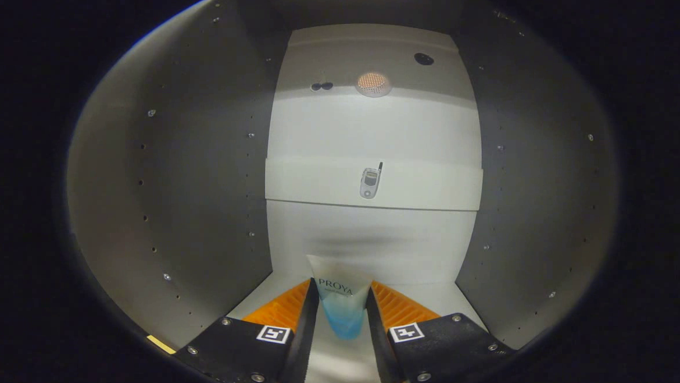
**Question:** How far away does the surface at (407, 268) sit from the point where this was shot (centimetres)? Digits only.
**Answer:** 26.6

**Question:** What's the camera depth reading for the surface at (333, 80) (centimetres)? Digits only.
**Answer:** 26.2

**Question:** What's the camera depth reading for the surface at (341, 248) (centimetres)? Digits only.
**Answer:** 27.7

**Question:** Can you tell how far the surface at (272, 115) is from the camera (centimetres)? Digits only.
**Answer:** 28.0

